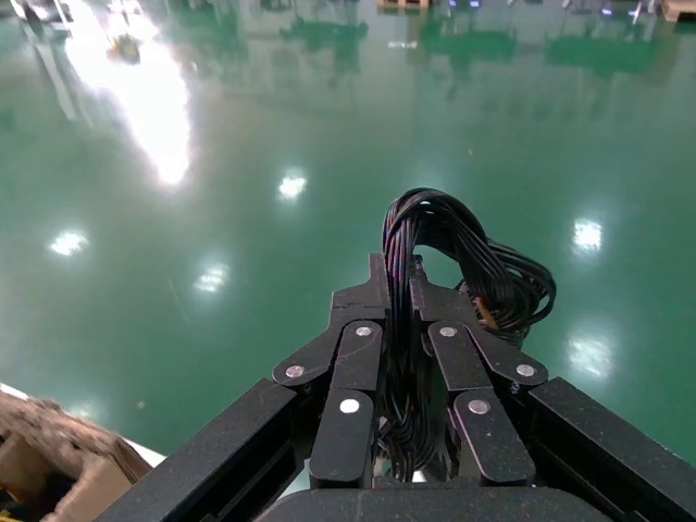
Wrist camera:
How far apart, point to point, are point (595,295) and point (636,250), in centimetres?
10.7
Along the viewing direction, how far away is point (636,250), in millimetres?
538
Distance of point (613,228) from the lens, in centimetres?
57.0
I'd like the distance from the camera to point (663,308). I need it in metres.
0.468
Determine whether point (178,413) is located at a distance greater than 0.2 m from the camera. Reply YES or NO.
YES
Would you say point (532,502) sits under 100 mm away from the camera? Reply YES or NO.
YES
